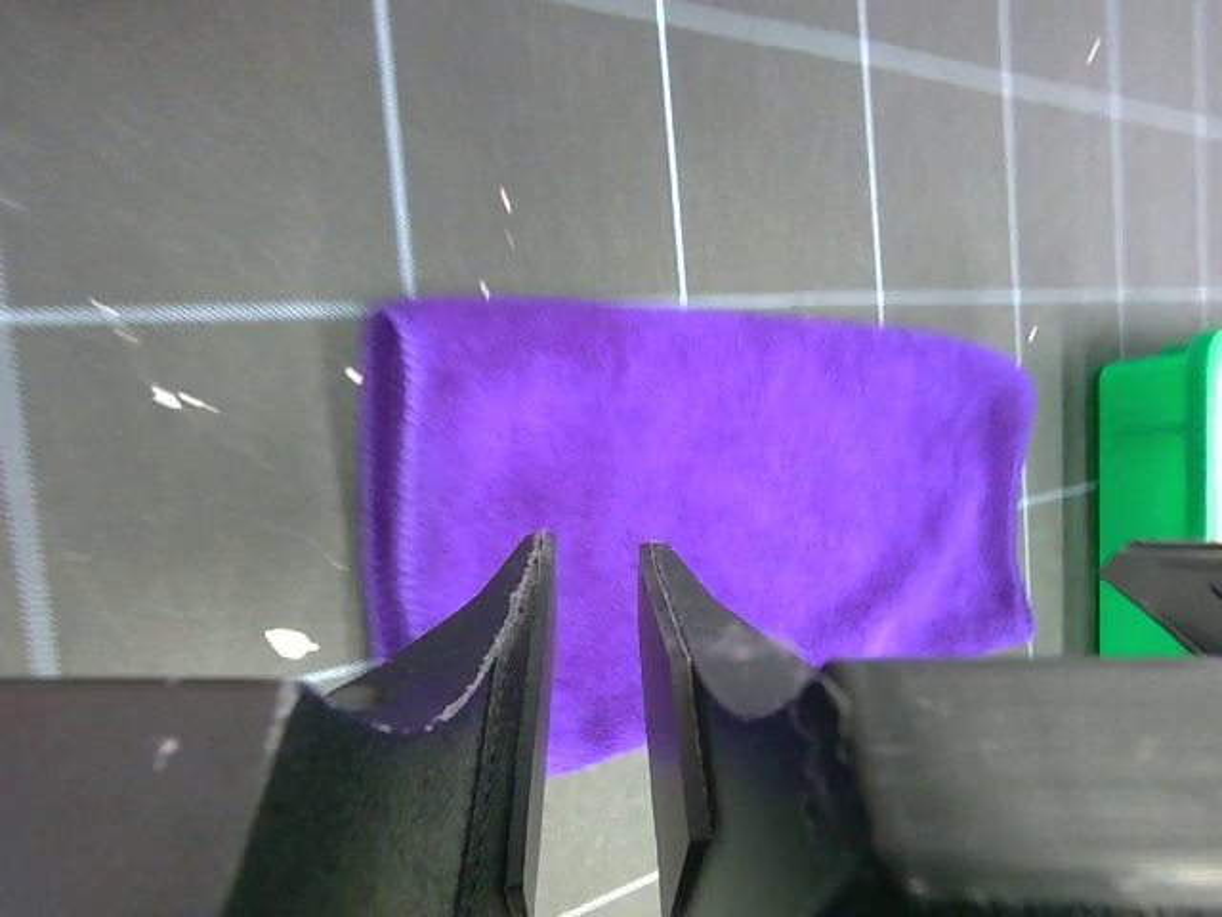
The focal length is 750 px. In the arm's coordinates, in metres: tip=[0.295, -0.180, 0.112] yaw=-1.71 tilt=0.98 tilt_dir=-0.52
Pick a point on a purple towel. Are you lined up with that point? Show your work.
Purple towel: pixel (829, 467)
Spot straight below the gripper: (450, 523)
Offset right in the image ≈ 0.156 m
Offset up in the image ≈ 0.017 m
Image right, in the arm's axes = (cos(yaw), sin(yaw)) = (cos(-1.71), sin(-1.71)) = (-0.139, -0.990)
Image up, in the arm's axes = (-sin(yaw), cos(yaw)) = (0.990, -0.139)
Move = offset right * image right + offset up * image up = 0.156 * (-0.139, -0.990) + 0.017 * (0.990, -0.139) = (-0.005, -0.157) m
New position = tip + move = (0.295, -0.180) + (-0.005, -0.157) = (0.290, -0.337) m
Distance to move = sqrt((-0.005)^2 + (-0.157)^2) = 0.157 m
Lined up (within 0.02 m)? 0.157 >= 0.02, so no
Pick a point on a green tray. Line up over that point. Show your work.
Green tray: pixel (1159, 405)
Spot straight below the gripper: (450, 523)
Offset right in the image ≈ 0.374 m
Offset up in the image ≈ 0.048 m
Image right, in the arm's axes = (cos(yaw), sin(yaw)) = (cos(-1.71), sin(-1.71)) = (-0.139, -0.990)
Image up, in the arm's axes = (-sin(yaw), cos(yaw)) = (0.990, -0.139)
Move = offset right * image right + offset up * image up = 0.374 * (-0.139, -0.990) + 0.048 * (0.990, -0.139) = (-0.004, -0.377) m
New position = tip + move = (0.295, -0.180) + (-0.004, -0.377) = (0.291, -0.557) m
Distance to move = sqrt((-0.004)^2 + (-0.377)^2) = 0.377 m
Lined up to begin with (within 0.02 m)? 0.377 >= 0.02, so no
